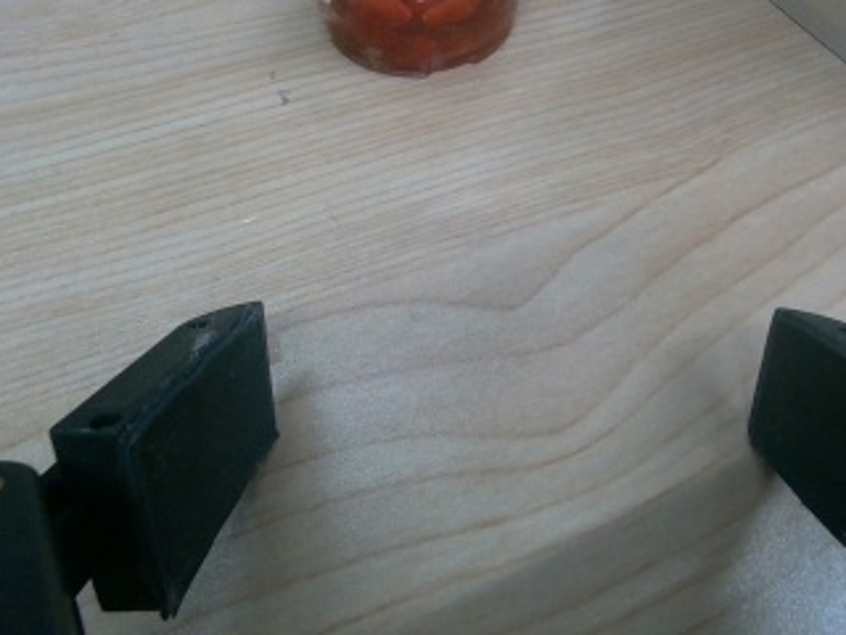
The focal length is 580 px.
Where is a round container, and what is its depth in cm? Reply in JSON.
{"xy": [403, 35], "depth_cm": 12.7}
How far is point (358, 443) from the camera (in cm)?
9.9
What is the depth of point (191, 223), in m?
0.12
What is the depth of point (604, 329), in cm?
10.9
